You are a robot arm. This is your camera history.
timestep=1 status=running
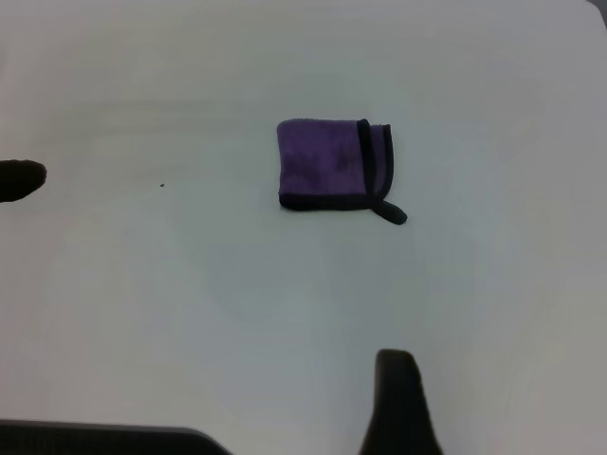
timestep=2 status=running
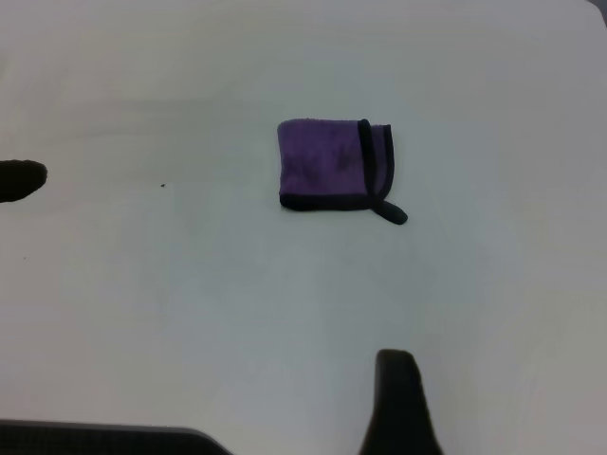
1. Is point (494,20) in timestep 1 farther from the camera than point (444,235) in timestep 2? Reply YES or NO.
YES.
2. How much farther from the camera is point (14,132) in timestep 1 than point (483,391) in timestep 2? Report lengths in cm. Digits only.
16.3
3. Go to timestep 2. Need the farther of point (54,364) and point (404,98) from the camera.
point (404,98)
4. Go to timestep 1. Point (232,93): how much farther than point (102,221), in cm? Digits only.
9.6
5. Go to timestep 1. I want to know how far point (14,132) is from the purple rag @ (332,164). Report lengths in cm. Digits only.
35.1
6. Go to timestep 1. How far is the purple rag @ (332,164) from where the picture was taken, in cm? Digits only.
59.5
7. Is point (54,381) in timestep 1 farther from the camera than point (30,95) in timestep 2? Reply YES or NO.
NO.
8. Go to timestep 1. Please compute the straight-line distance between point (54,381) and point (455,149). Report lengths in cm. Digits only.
44.6
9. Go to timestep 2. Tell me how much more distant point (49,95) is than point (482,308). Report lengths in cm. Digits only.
15.2
